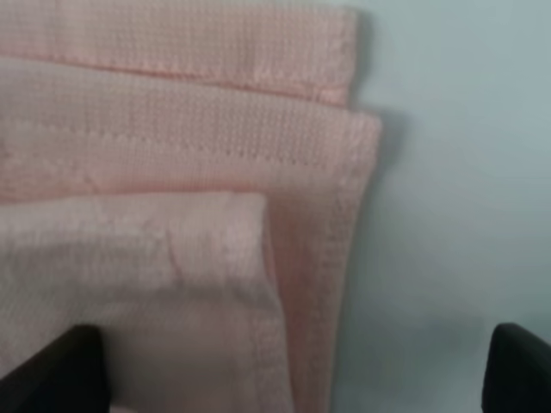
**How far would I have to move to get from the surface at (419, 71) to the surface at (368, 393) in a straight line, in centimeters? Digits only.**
8.4

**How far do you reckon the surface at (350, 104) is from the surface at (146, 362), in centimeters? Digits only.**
7.2

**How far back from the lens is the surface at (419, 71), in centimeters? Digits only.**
11.3

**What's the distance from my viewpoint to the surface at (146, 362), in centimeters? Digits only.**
11.6

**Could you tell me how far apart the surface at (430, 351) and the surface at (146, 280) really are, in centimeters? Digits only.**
7.7

